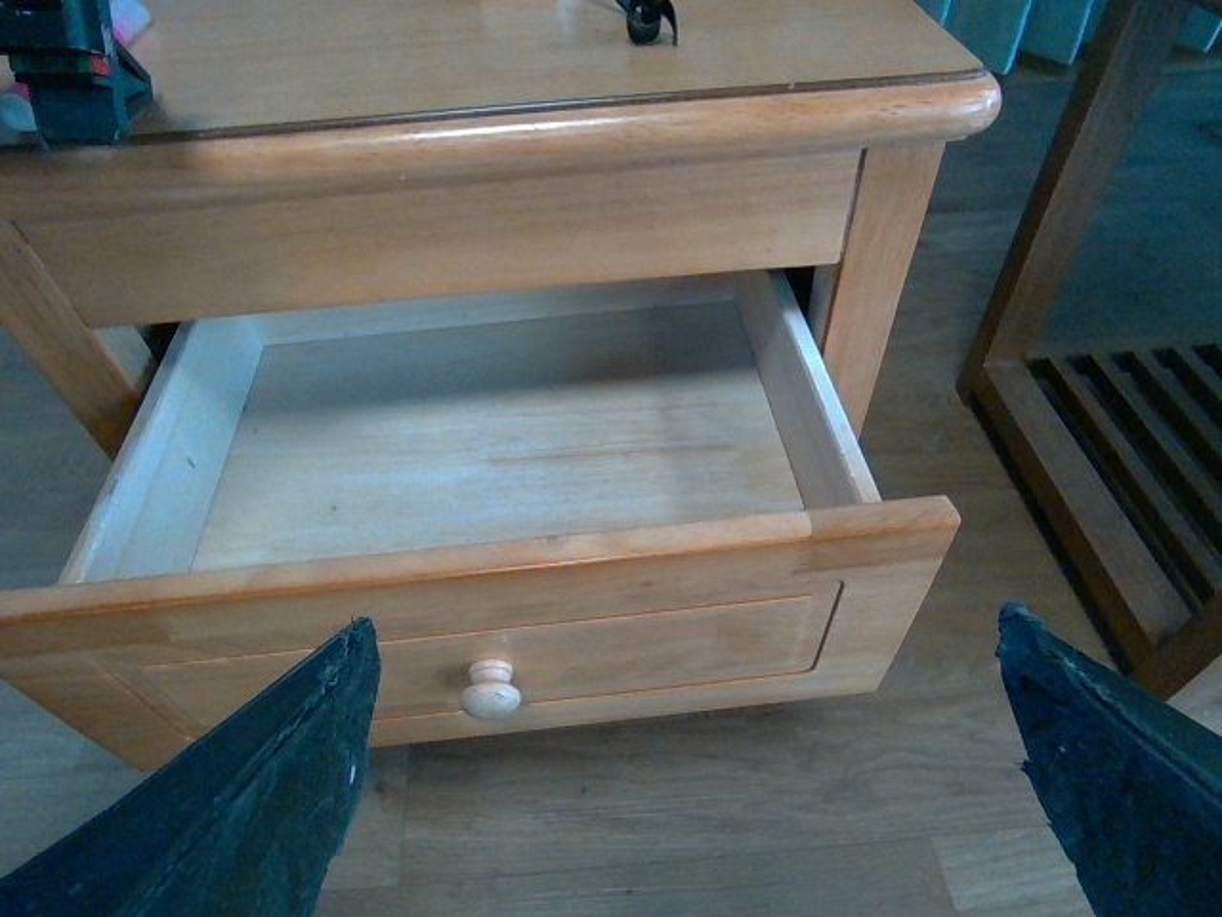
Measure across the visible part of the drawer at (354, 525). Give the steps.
True span ≈ 34.9 cm
Edge pixels: (76, 551), (871, 479)
Span in the image = sqrt((871 - 76)^2 + (551 - 479)^2) = 798 px
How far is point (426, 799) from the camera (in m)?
0.615
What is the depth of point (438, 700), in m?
0.345
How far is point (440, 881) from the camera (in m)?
0.574
